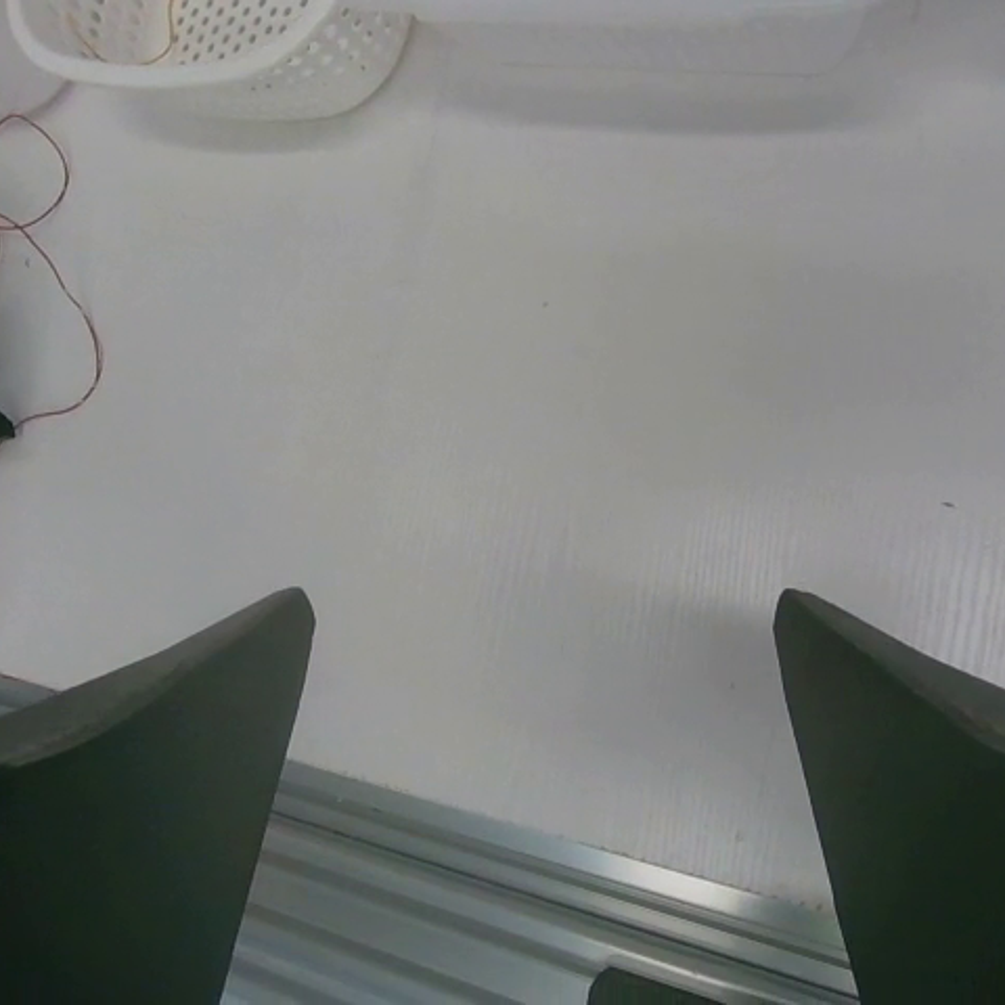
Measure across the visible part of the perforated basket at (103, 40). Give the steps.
Real span ≈ 19.9 cm
Edges: (32, 59), (396, 59)
Span in the image = 396 - 32 = 364 px
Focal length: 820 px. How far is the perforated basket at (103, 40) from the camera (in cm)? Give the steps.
Distance from the camera = focal length · real span / span in the image = 820 · 19.9 / 364 = 44.8 cm
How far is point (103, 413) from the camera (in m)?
0.516
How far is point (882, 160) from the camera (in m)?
0.371
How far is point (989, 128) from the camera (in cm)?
35.7
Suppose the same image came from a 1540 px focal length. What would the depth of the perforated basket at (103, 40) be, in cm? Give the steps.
Distance from the camera = focal length · real span / span in the image = 1540 · 19.9 / 364 = 84.2 cm
